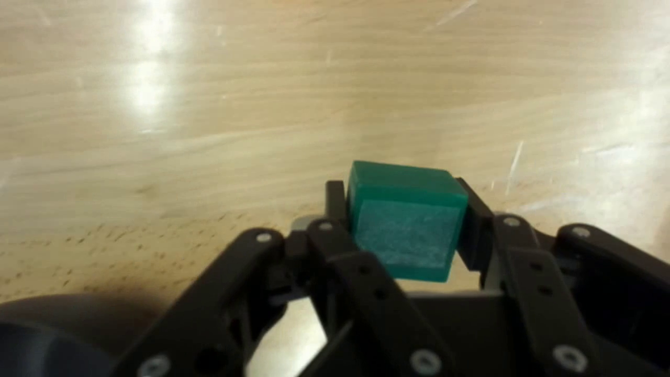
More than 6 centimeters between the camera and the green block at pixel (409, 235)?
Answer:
yes
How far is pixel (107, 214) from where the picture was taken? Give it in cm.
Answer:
About 23.0 centimeters from the camera.
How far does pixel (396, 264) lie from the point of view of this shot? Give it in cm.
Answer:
I'd say 14.4 centimeters.
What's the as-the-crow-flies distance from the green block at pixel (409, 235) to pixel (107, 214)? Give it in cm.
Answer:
I get 18.6 centimeters.
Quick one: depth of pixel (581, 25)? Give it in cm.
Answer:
Pixel (581, 25) sits about 18.5 centimeters away.
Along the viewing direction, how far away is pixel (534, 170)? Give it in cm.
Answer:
Estimated at 20.0 centimeters.
